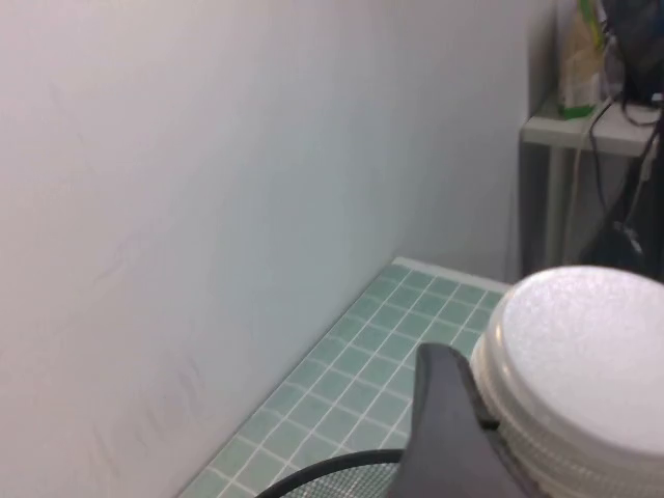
Say the depth of point [308, 444].
Answer:
Roughly 0.703 m
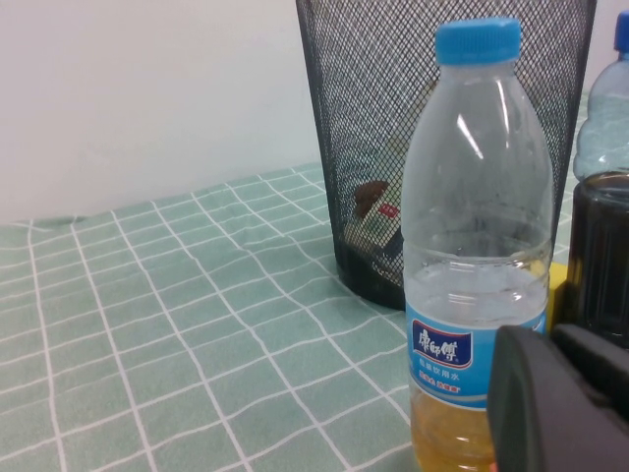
Say the depth of point [410, 362].
Answer:
Roughly 0.289 m
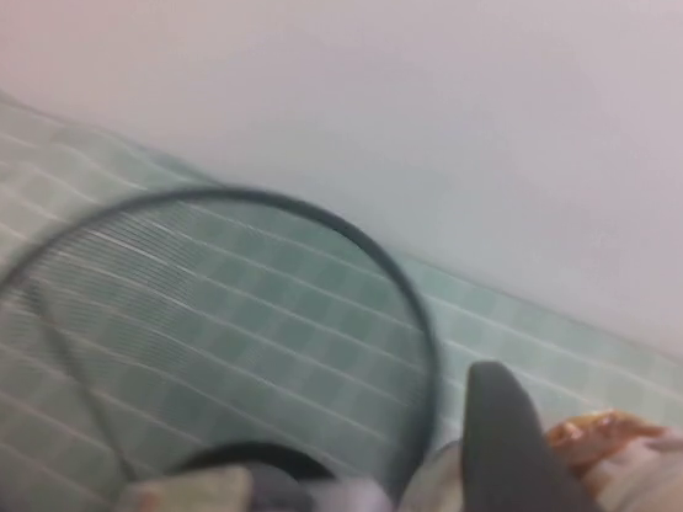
Say the depth of point [523, 481].
Answer:
Roughly 0.080 m
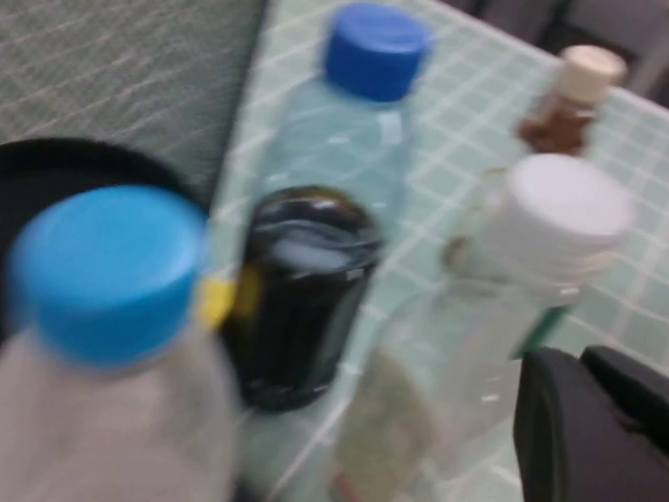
Say the depth of point [221, 235].
Answer:
Roughly 0.432 m
